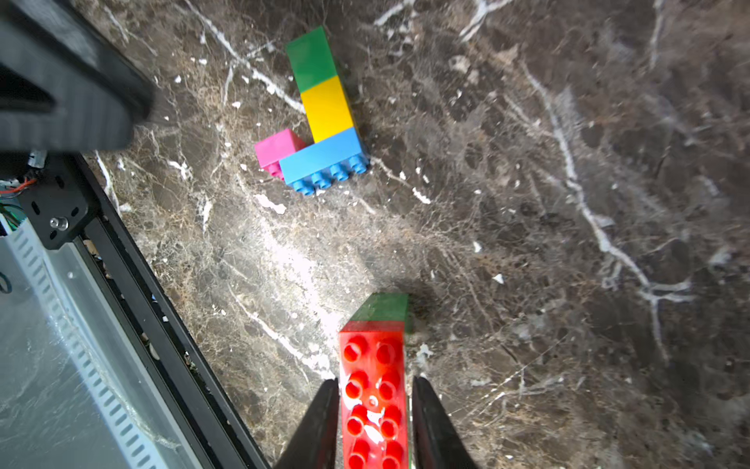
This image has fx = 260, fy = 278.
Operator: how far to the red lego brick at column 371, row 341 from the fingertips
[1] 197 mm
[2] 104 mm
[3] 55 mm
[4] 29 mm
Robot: [4]
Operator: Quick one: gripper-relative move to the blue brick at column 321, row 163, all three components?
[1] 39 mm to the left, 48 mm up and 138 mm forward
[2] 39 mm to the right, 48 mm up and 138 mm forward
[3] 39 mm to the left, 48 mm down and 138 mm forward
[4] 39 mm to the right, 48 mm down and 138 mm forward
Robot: [1]
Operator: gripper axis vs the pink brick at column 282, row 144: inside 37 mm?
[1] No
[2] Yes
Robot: [1]
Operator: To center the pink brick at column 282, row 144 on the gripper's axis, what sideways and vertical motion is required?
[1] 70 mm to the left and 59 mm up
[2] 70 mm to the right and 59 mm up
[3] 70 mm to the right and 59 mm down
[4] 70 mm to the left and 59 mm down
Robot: [1]
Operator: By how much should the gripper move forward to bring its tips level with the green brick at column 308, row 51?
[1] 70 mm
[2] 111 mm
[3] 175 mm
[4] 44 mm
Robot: [3]
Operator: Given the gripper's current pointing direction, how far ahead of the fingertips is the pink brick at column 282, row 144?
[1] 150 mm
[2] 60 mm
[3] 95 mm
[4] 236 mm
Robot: [1]
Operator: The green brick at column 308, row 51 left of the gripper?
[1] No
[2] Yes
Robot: [2]
